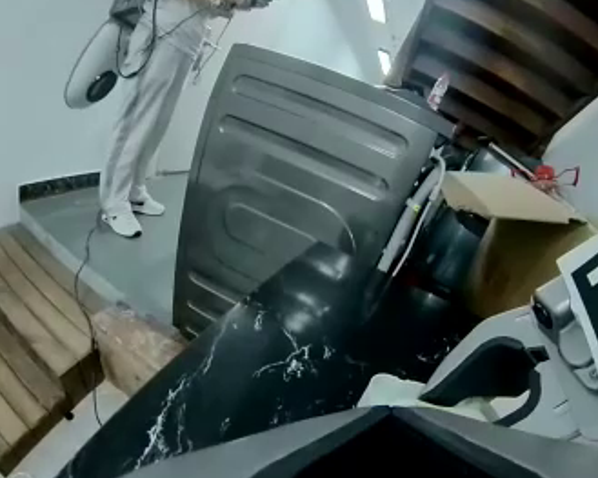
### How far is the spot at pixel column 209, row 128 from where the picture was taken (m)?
roughly 0.66 m

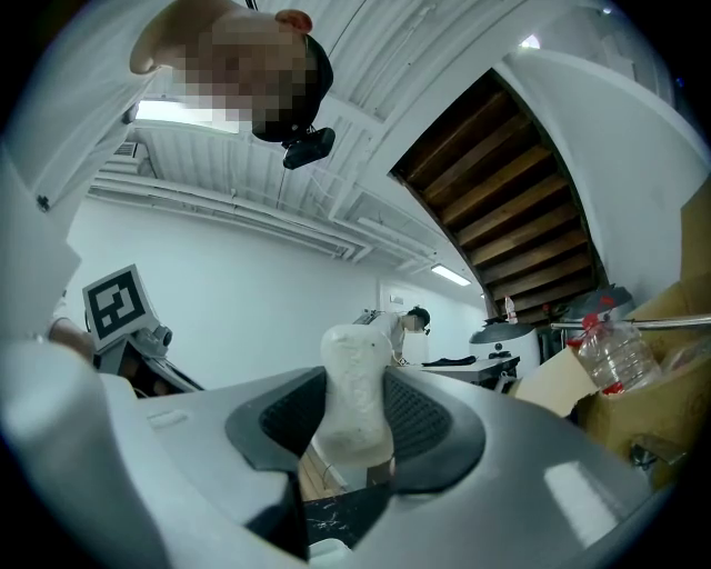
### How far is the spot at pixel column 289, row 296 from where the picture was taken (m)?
roughly 1.93 m

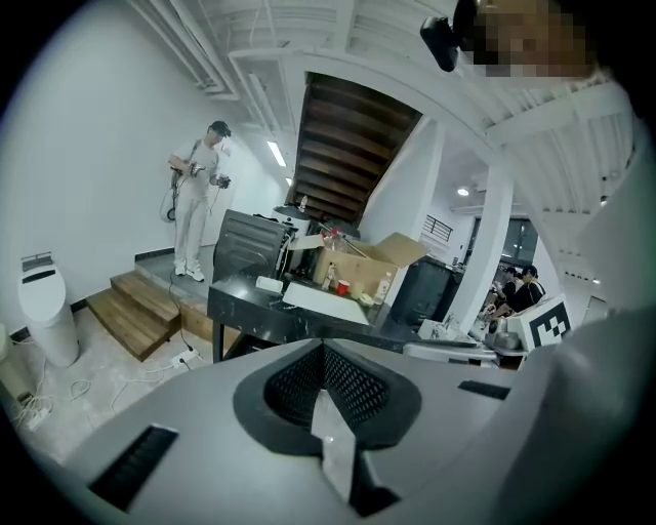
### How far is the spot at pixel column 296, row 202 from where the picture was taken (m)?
roughly 2.90 m

